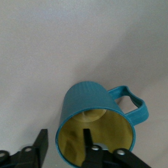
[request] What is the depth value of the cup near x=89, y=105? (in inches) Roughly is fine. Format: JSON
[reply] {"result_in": 6}
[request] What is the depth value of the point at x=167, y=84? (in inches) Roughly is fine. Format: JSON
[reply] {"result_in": 9}
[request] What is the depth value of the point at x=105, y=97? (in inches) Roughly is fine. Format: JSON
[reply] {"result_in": 7}
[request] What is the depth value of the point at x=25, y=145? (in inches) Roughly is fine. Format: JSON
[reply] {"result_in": 10}
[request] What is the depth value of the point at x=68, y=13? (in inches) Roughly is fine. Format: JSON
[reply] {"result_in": 8}
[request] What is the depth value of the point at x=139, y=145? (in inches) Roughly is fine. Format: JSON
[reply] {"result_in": 11}
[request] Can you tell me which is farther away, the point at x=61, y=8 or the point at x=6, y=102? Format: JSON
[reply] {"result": "point at x=6, y=102"}
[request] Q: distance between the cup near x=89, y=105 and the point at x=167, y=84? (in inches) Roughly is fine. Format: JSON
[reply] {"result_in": 6}
